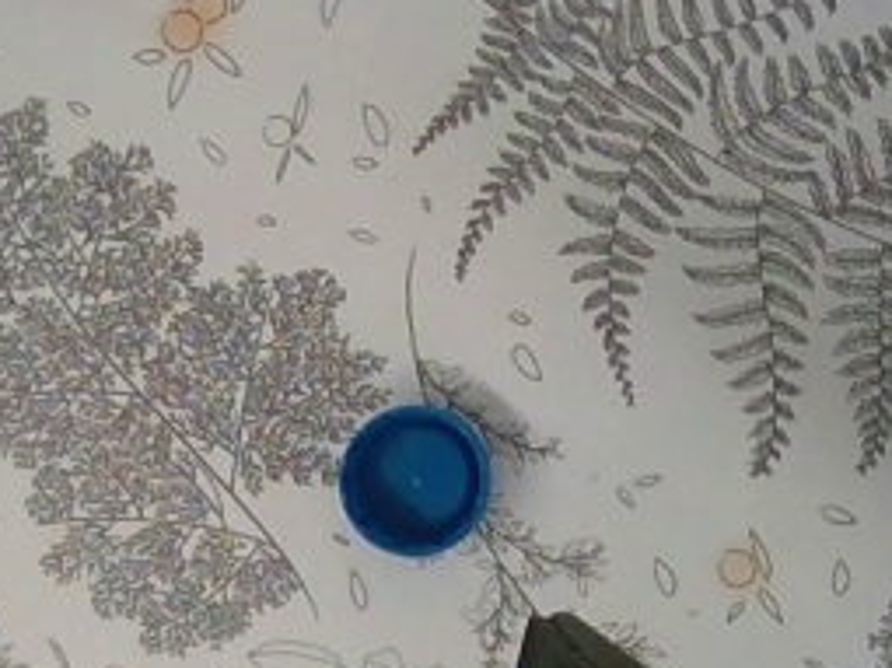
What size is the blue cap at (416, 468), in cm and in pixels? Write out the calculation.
Actual size: about 3.1 cm
Endpoints: (416, 403), (416, 557)
Apparent size = 557 - 403 = 154 px
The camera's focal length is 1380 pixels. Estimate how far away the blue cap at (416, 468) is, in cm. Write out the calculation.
Distance = focal length * actual size / apparent size = 1380 * 3.1 / 154 = 27.8 cm
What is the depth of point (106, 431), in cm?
30.6
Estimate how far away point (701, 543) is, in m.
0.28
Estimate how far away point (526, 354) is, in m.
0.28
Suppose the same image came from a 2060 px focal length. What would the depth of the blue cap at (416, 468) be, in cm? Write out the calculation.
Distance = focal length * actual size / apparent size = 2060 * 3.1 / 154 = 41.5 cm
